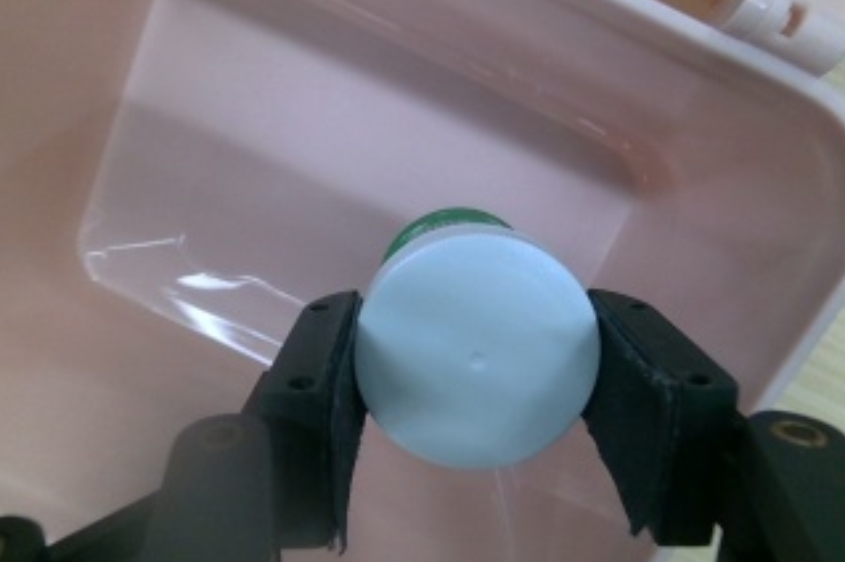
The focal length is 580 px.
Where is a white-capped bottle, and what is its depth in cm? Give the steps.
Location: (478, 369)
Edges: (356, 344), (599, 344)
Apparent size = 599 - 356 = 243 px
True size: about 3.8 cm
Distance from the camera = focal length * true size / apparent size = 580 * 3.8 / 243 = 9.1 cm
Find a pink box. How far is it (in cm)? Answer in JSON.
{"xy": [165, 269], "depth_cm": 24.5}
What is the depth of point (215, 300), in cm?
24.7
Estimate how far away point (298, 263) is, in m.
0.241
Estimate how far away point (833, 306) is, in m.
0.104
